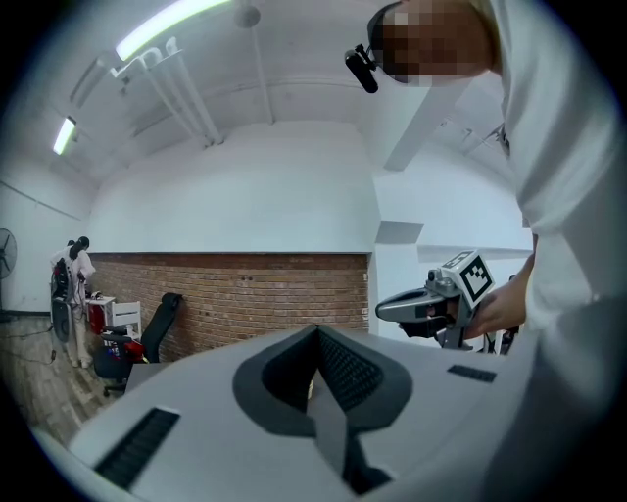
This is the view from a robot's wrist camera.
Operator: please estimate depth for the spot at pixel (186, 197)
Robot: It's 126.4 cm away.
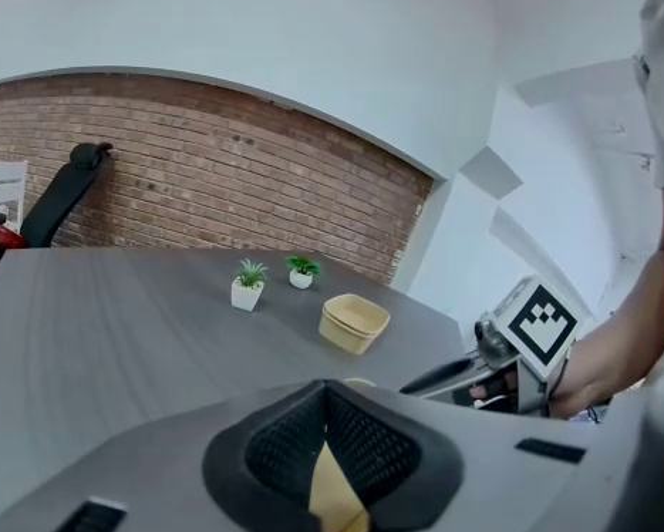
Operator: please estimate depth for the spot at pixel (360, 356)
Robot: It's 37.9 cm away.
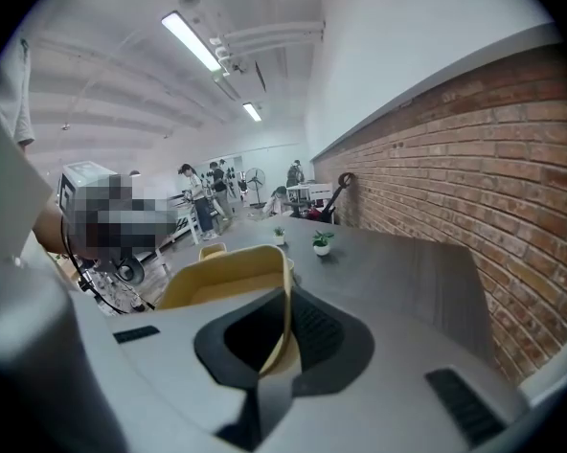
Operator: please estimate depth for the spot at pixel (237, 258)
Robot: It's 16.2 cm away.
